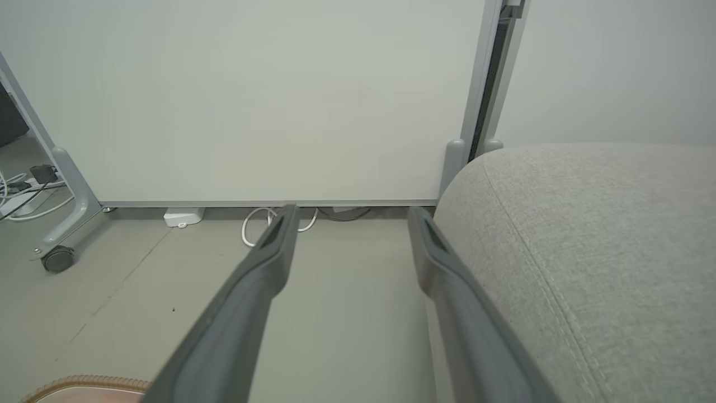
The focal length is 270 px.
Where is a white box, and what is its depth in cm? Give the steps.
Location: (184, 216)
Opposite edges: (164, 218), (202, 217)
Apparent size = √((202 − 164)² + (218 − 217)²) = 38 px
Real size ≈ 9.8 cm
Depth = focal length × real size ÷ apparent size = 270 × 9.8 ÷ 38 = 69.6 cm
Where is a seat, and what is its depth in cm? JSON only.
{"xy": [603, 235], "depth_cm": 18.5}
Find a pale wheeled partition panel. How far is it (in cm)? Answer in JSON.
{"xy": [252, 101], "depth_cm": 55.9}
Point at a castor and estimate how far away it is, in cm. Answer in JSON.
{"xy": [57, 259], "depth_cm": 61.8}
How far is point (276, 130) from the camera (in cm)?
59.5
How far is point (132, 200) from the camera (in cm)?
72.5
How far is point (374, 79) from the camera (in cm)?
52.7
